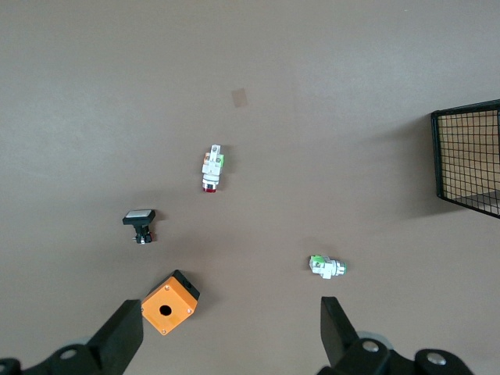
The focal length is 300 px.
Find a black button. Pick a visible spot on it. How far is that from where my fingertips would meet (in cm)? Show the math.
Where the fingertips would meet: at (233, 305), depth ≈ 16.4 cm
Black button: at (141, 223), depth ≈ 53.4 cm
Ahead = object depth − fingertip depth = 53.4 − 16.4 = 37.0 cm
Right of the fingertips ≈ -18.5 cm
Down from the fingertips ≈ -0.4 cm
Total distance = √(ahead² + right² + down²) = √(37.0² + (-18.5)² + (-0.4)²) = 41.4 cm
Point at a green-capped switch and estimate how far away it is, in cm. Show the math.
Pixel: (326, 267)
Edges: (310, 265), (346, 270)
Span in pixels = √((346 − 310)² + (270 − 265)²) = 36 px
Physical span ≈ 6.9 cm
Depth = focal length × physical span / span in pixels = 300 × 6.9 / 36 = 57.5 cm
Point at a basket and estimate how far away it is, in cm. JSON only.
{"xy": [468, 155], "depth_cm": 47.7}
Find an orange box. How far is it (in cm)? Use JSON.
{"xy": [169, 301], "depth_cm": 52.6}
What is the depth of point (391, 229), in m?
0.566
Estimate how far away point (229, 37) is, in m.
0.506
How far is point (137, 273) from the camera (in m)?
0.588
